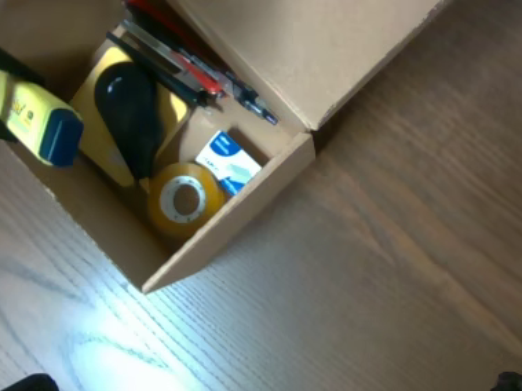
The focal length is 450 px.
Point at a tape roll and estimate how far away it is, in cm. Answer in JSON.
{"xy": [186, 197], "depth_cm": 33.6}
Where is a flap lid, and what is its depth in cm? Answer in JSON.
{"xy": [313, 46], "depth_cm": 23.4}
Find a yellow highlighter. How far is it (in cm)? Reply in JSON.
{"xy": [43, 121], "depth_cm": 18.2}
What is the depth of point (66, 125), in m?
0.181
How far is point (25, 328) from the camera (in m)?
0.382
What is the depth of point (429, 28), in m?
0.322
